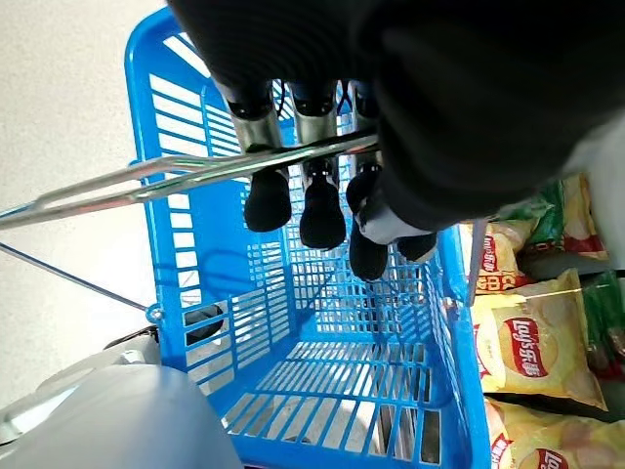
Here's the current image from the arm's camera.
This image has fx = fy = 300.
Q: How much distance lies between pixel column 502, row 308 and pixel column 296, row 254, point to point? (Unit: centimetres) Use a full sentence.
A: Pixel column 502, row 308 and pixel column 296, row 254 sit about 34.7 centimeters from each other.
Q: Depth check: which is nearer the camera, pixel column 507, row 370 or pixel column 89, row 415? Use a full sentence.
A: For pixel column 507, row 370 versus pixel column 89, row 415, closer to the camera is pixel column 89, row 415.
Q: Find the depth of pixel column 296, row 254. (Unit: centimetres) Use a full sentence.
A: Looking through the camera, pixel column 296, row 254 is about 50.7 centimeters away.
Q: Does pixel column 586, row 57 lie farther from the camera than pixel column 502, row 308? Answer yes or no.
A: No.
